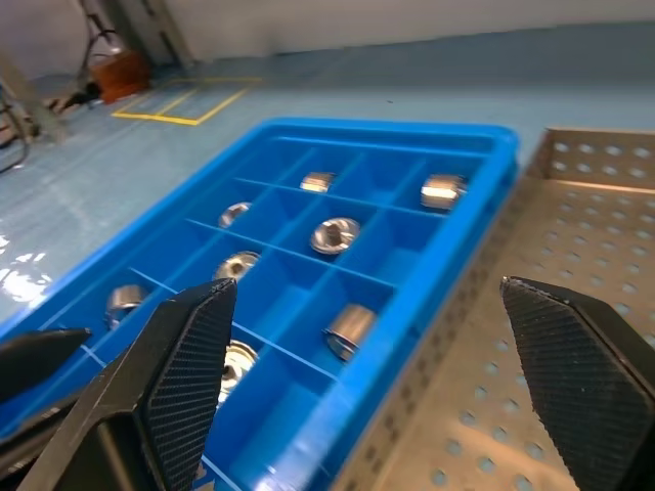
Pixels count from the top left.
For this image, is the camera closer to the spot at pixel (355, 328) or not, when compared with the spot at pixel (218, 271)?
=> yes
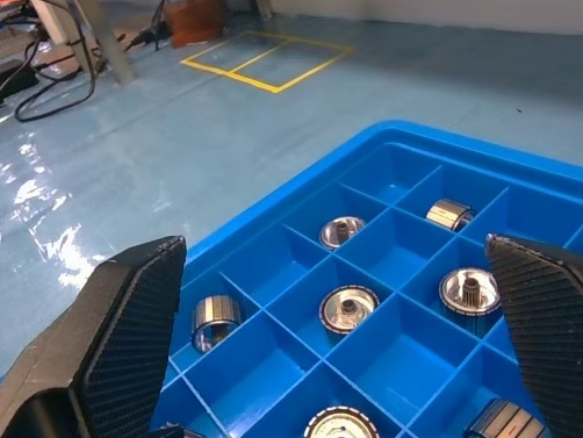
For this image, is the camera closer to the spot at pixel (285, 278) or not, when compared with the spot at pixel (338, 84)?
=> yes
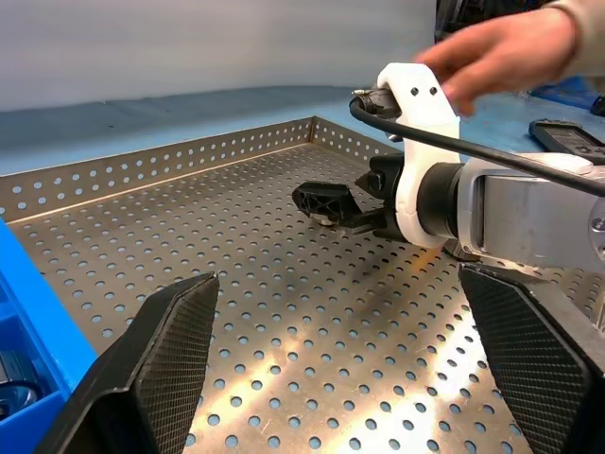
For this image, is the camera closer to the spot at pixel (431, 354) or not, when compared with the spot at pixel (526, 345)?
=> no
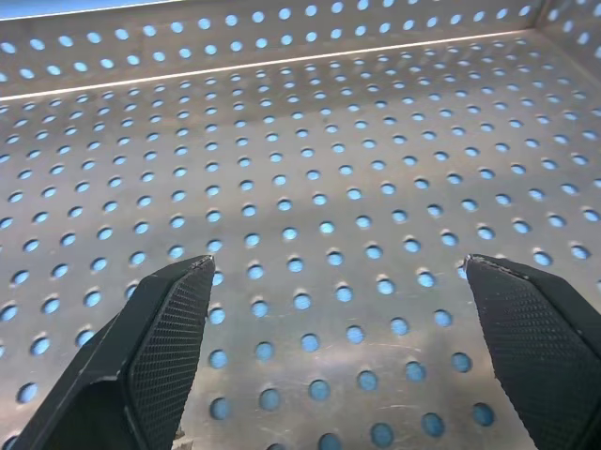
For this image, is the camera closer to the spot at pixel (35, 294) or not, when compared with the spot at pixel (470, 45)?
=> yes
